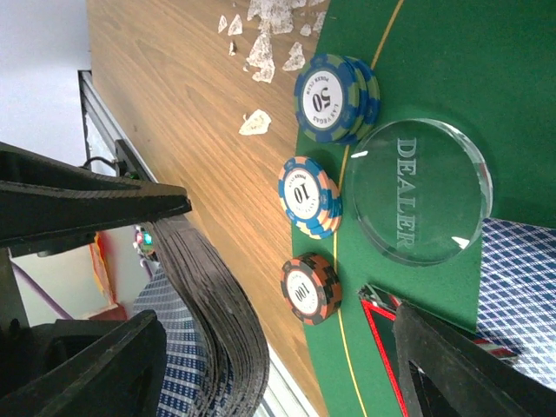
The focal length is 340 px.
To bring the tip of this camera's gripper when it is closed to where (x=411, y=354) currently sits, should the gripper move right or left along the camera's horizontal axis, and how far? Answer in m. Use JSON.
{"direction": "right", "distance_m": 0.033}

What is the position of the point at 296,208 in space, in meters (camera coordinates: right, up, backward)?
(0.010, 0.001, -0.189)

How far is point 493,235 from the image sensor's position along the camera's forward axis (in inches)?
4.53

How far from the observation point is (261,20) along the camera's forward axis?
0.198 metres

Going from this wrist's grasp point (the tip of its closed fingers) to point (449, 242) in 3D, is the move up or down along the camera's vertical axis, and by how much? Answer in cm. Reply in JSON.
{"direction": "up", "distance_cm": 2.1}

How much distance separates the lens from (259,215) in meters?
0.243

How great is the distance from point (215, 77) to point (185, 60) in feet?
0.169

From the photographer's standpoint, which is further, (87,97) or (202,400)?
(87,97)

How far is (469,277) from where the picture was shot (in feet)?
0.431

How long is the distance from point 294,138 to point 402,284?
0.323 feet

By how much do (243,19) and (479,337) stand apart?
0.212 m

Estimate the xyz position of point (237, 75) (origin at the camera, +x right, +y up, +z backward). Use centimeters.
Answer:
(-2.8, 9.1, -22.8)

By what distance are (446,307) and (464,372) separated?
8.8 cm

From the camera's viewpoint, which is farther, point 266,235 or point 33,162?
point 266,235

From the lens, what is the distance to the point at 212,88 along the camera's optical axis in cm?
25.7

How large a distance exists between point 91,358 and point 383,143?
4.82 inches

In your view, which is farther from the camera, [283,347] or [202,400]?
[283,347]

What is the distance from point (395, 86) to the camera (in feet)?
0.456

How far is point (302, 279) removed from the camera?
7.59 inches

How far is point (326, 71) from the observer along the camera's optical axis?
0.500 ft

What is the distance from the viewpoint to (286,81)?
193 millimetres

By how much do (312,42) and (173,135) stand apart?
20.3 centimetres

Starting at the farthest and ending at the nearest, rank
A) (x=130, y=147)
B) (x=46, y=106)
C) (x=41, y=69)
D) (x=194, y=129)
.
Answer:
(x=46, y=106) > (x=41, y=69) > (x=130, y=147) > (x=194, y=129)

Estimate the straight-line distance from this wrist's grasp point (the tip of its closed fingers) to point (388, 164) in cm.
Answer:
8.1

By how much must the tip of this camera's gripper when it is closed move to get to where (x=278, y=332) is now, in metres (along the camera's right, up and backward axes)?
(-0.001, -0.060, -0.161)

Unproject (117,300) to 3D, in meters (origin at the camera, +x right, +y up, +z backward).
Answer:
(-0.364, -0.203, -0.761)

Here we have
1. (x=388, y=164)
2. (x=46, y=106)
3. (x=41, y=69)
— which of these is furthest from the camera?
(x=46, y=106)
